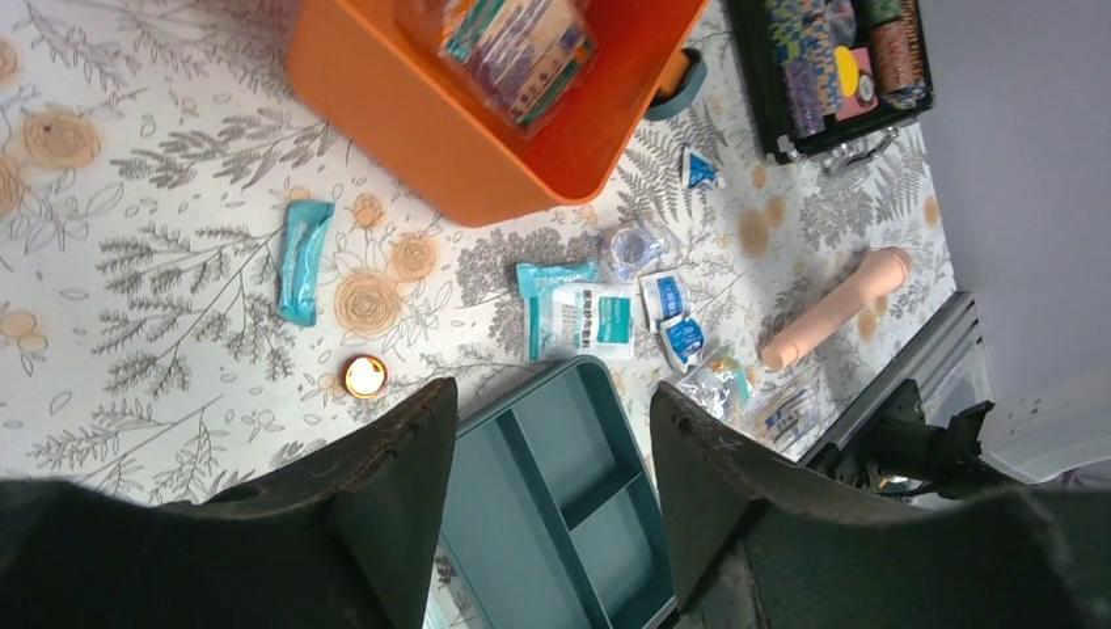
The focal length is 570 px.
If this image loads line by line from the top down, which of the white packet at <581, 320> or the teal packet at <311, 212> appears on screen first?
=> The teal packet.
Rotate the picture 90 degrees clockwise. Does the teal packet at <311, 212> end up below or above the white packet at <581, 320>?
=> Above.
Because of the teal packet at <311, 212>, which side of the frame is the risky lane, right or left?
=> Left.
